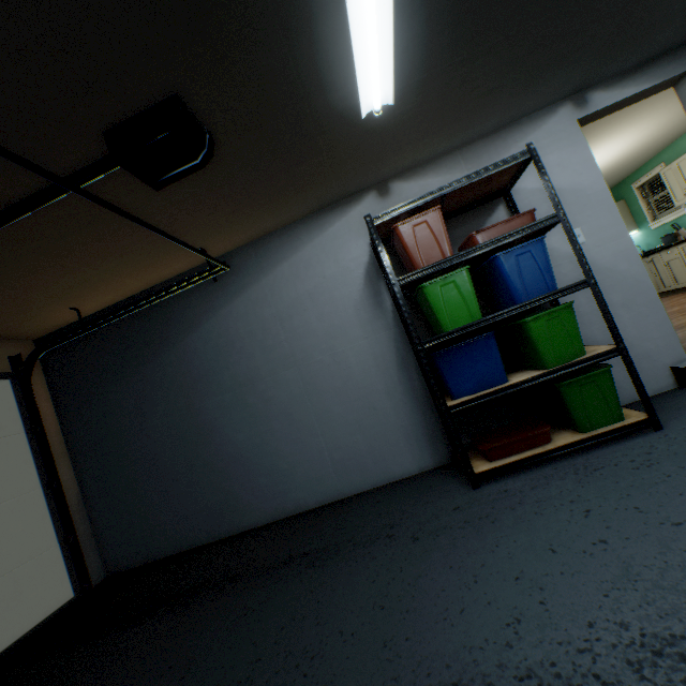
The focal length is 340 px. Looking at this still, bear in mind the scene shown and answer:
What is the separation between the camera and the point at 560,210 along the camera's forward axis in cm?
223

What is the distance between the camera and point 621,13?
2.11 metres

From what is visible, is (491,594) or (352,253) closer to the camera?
(491,594)

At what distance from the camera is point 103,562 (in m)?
3.34

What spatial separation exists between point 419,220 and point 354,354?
1.23 meters

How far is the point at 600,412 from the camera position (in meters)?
2.22

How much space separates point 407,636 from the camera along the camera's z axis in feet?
4.31

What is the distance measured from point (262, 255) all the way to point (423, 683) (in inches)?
118

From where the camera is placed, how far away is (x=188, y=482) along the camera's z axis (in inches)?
127

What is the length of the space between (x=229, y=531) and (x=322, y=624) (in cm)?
192

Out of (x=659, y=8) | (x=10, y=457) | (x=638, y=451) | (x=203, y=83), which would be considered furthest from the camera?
(x=10, y=457)

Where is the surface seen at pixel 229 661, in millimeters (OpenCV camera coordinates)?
(-508, 1433, 1541)

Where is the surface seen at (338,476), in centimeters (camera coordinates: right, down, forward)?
(-4, 118, 302)

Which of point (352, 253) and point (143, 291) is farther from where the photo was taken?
point (143, 291)

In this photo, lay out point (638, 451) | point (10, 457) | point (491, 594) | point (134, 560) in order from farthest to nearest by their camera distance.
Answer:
point (134, 560), point (10, 457), point (638, 451), point (491, 594)

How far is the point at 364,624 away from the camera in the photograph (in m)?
1.46

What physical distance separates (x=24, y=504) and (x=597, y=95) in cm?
583

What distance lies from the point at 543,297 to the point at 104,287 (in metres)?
3.50

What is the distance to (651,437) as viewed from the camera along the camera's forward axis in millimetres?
2062

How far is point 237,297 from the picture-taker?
3207 millimetres

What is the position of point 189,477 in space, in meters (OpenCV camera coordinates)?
(-1.45, 1.27, 3.23)

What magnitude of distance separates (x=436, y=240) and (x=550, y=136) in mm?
1508
